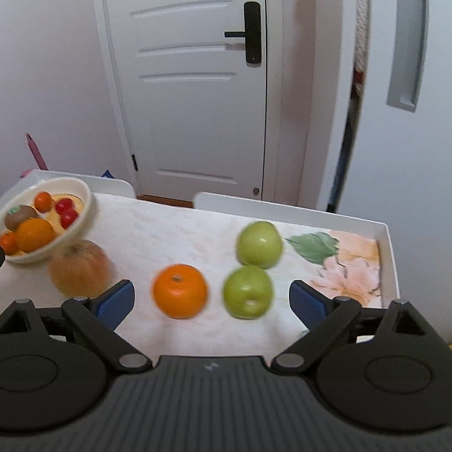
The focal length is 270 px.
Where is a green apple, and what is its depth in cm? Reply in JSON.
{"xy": [247, 290], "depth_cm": 24.4}
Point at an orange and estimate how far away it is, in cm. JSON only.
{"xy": [180, 291], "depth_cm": 25.2}
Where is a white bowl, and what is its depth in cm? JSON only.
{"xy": [74, 186], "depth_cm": 43.4}
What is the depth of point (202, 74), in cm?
107.1
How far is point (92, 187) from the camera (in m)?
0.440
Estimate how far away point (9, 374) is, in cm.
4.1
